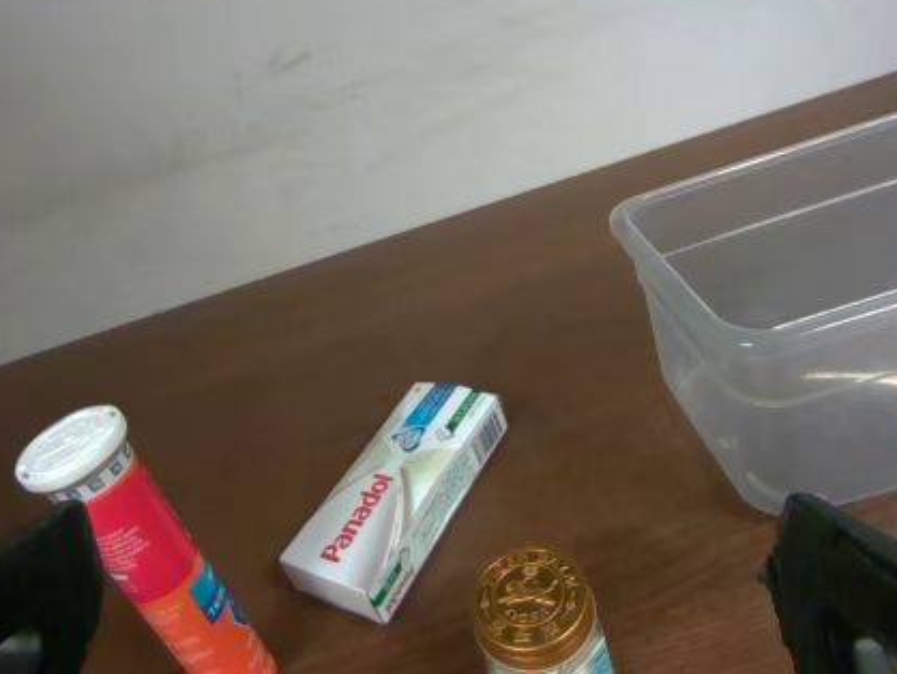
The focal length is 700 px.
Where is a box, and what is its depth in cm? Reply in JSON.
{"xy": [357, 554], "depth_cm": 28.8}
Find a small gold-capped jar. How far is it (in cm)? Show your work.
Location: (537, 627)
Endpoints: (475, 610), (595, 610)
Apparent span = 595 - 475 = 120 px
True span: about 3.7 cm
Depth = focal length * true span / apparent span = 700 * 3.7 / 120 = 21.6 cm
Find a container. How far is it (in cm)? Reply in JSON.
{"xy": [880, 269], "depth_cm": 35.6}
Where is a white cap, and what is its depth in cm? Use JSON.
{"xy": [69, 449], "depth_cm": 20.2}
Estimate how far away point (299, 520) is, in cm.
35.3
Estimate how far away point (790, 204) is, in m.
0.334
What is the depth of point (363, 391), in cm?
43.3
